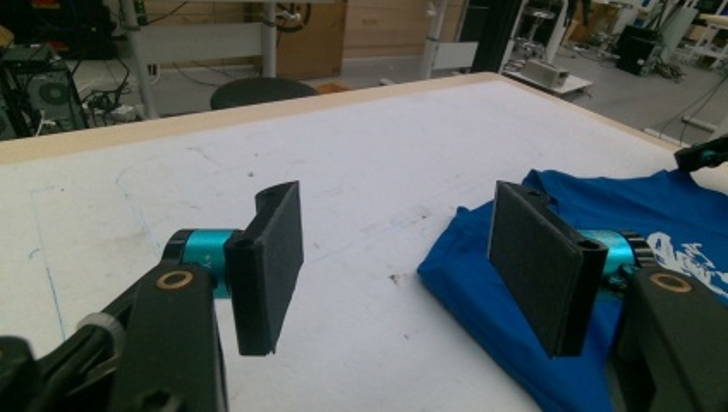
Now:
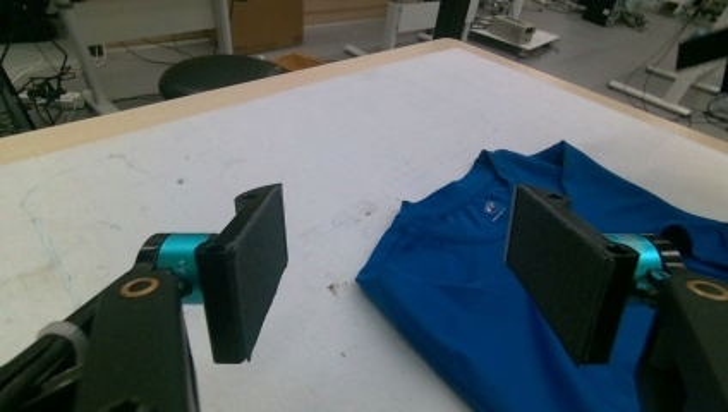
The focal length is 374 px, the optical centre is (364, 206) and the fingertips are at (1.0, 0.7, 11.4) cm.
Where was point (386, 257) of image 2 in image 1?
[443, 254]
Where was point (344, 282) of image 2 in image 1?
[404, 274]
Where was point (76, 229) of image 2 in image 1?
[162, 206]
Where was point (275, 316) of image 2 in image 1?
[342, 297]
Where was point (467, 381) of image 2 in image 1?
[528, 370]
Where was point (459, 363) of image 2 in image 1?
[521, 352]
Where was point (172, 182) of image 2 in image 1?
[244, 175]
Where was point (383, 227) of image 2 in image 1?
[439, 229]
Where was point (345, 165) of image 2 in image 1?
[401, 174]
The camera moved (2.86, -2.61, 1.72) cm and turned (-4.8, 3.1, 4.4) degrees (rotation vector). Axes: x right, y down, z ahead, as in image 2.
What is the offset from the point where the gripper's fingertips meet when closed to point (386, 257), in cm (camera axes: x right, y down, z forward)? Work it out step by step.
Same point in image 1: (443, 254)
Lens distortion: small
Without the rotation = (443, 254) rotated by (4.8, -3.1, -4.4) degrees = (424, 217)
Parallax in y = 217 - 257 = -40 px
Pixels from centre = 217 - 206 = 11 px
Depth = (focal length · move down - pixels from centre · move ahead) / parallax = (374 · (-2.61) - 11 · 1.72) / (-40) = (-976.14 - 18.92) / (-40) = -995.06 / (-40) = 24.9 cm
Right of the camera = (x - centre x) · depth / focal length = (386 - 364) · 24.9 / 374 = 1.5 cm
Down from the camera = (y - centre y) · depth / focal length = (257 - 206) · 24.9 / 374 = 3.4 cm
Offset = (right, down, depth) - fingertips = (1.5, 3.4, 24.9) - (1.0, 0.7, 11.4) = (0.5, 2.7, 13.5) cm
Between the fingers? no
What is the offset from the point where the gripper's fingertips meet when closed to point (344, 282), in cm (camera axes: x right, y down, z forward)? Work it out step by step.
Same point in image 1: (404, 274)
Lens distortion: small
Without the rotation = (404, 274) rotated by (4.8, -3.1, -4.4) degrees = (387, 239)
Parallax in x = 387 - 344 = 43 px
Pixels from centre = 387 - 364 = 23 px
Depth = (focal length · move right - pixels from centre · move ahead) / parallax = (374 · 2.86 - 23 · 1.72) / 43 = (1069.64 - 39.56) / 43 = 1030.08 / 43 = 24.0 cm
Right of the camera = (x - centre x) · depth / focal length = (344 - 364) · 24.0 / 374 = -1.3 cm
Down from the camera = (y - centre y) · depth / focal length = (282 - 206) · 24.0 / 374 = 4.9 cm
Offset = (right, down, depth) - fingertips = (-1.3, 4.9, 24.0) - (1.0, 0.7, 11.4) = (-2.3, 4.2, 12.6) cm
Between the fingers? no
